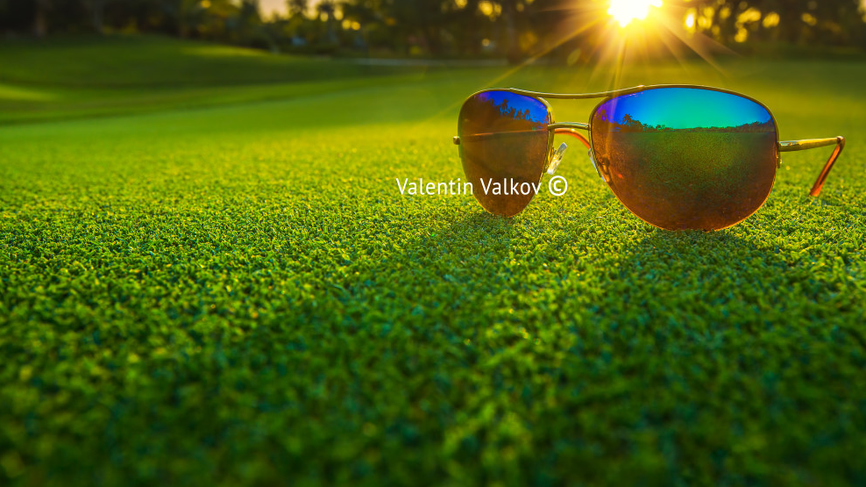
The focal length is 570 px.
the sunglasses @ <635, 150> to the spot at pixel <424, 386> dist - 14.0 centimeters.
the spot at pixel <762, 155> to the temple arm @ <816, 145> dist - 1.8 centimeters.
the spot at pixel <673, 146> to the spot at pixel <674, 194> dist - 2.2 centimeters.
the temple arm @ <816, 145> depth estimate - 20.7 centimeters.
